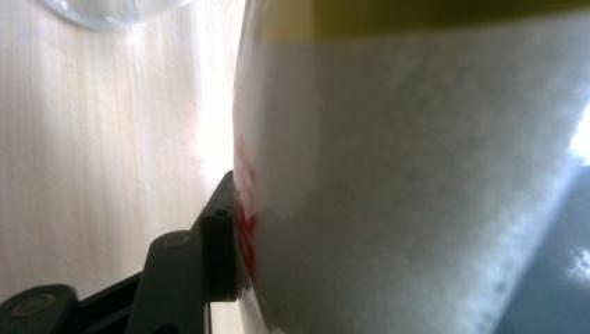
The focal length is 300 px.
Which is further off, pixel (38, 43) or pixel (144, 171)?
(A) pixel (144, 171)
(B) pixel (38, 43)
Answer: (A) pixel (144, 171)
Need to know the nearer one: pixel (114, 92) or pixel (21, 162).
(A) pixel (21, 162)
(B) pixel (114, 92)
Answer: (A) pixel (21, 162)
How do pixel (177, 213) and pixel (17, 148) compare, which is closer to the camera?
(A) pixel (177, 213)
(B) pixel (17, 148)
Answer: (B) pixel (17, 148)
